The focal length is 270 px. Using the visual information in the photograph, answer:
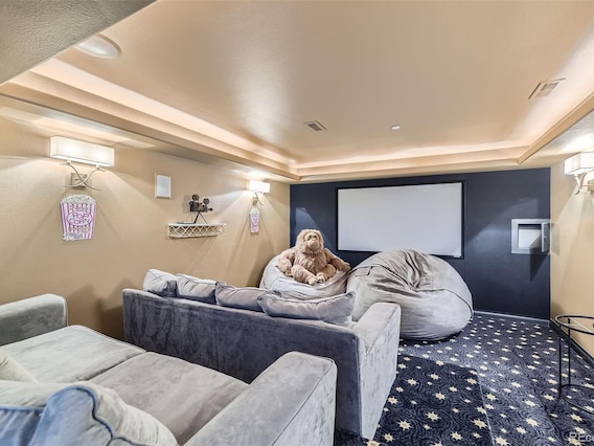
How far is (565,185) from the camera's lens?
10.7 ft

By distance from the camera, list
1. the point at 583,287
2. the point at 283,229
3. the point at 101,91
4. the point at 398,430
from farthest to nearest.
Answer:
the point at 283,229 > the point at 583,287 > the point at 101,91 > the point at 398,430

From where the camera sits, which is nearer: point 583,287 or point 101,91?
point 101,91

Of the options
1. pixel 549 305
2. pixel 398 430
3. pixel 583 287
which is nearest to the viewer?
pixel 398 430

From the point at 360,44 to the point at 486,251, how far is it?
3763mm

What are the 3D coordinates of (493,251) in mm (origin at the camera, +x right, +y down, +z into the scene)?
(2916, 426, 4021)

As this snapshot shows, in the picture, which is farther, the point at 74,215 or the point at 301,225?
the point at 301,225

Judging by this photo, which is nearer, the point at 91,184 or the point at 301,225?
the point at 91,184

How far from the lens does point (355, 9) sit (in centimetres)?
139

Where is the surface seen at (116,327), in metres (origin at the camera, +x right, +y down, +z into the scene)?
(-1.76, 1.02, 2.73)

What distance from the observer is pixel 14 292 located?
2092 mm

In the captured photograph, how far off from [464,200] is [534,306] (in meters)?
1.72

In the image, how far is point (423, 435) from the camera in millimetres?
1744

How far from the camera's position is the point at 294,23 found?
1492mm

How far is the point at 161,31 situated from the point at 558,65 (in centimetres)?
255

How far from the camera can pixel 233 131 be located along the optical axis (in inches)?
131

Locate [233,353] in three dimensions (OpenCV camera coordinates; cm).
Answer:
(-45, 93, 197)

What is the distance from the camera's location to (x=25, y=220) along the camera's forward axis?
6.99ft

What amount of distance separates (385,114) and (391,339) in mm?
2086

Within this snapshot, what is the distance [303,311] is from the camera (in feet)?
5.88

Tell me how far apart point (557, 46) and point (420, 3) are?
3.27 feet

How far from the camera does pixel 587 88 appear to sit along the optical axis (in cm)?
210

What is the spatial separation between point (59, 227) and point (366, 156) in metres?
3.93
